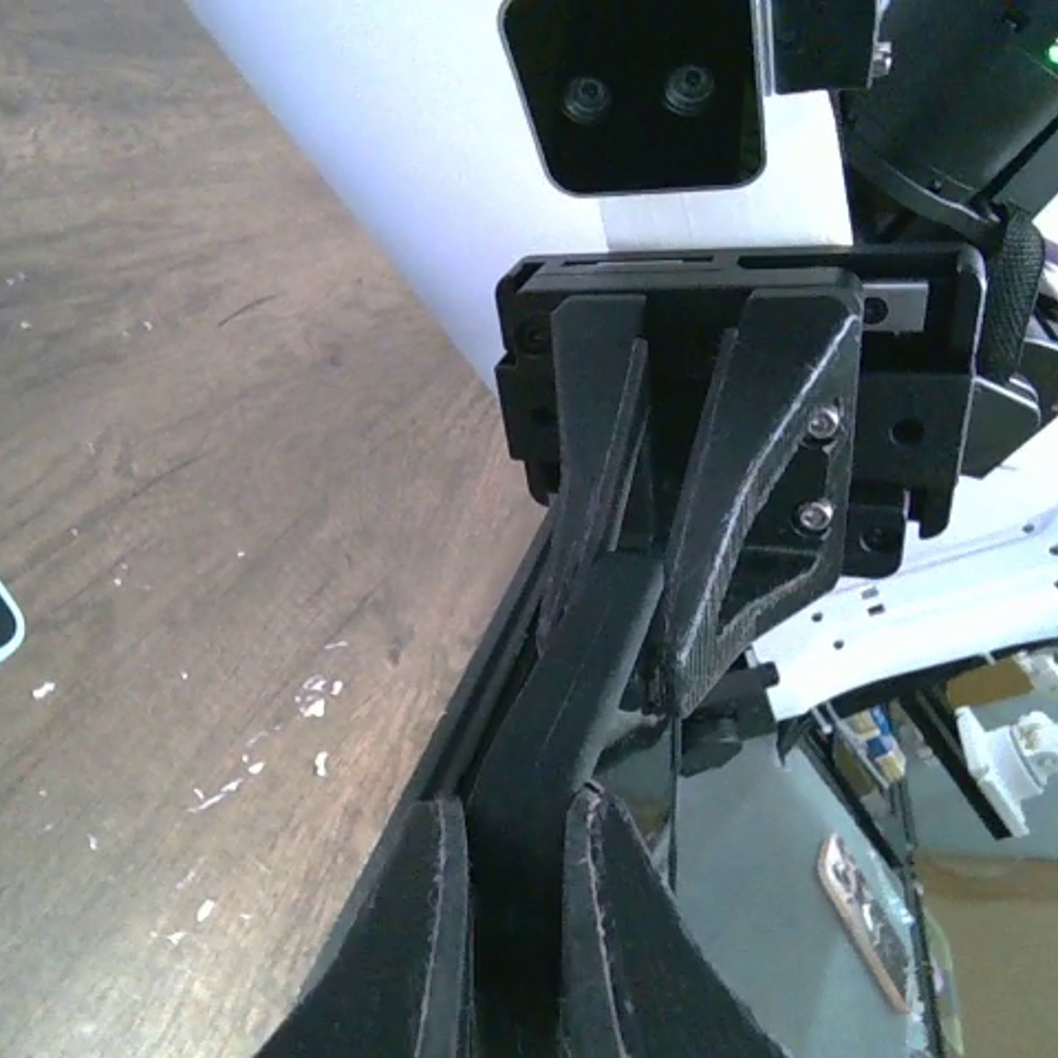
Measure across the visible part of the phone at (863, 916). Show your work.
Physical size: about 15.1 cm
Opposite edges: (823, 845), (905, 988)
Size in pixels = sqrt((905 - 823)^2 + (988 - 845)^2) = 165 px
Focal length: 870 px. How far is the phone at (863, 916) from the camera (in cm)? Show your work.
Distance = focal length * physical size / size in pixels = 870 * 15.1 / 165 = 79.6 cm
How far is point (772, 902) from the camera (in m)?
0.679
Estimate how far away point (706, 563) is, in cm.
13.2
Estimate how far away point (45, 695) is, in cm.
32.6
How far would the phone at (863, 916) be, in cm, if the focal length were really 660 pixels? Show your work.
Distance = focal length * physical size / size in pixels = 660 * 15.1 / 165 = 60.4 cm
